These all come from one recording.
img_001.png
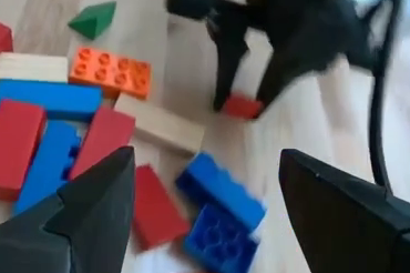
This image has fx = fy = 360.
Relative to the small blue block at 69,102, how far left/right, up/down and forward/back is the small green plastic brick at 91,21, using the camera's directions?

Right by 0.3 inches, up by 2.8 inches and forward by 1.6 inches

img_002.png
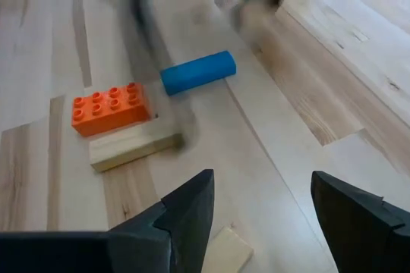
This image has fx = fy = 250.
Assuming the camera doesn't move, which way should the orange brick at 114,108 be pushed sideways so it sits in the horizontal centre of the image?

Right

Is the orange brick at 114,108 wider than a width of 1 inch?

Yes

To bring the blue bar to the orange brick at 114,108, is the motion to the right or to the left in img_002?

Left

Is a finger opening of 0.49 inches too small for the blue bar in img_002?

Yes

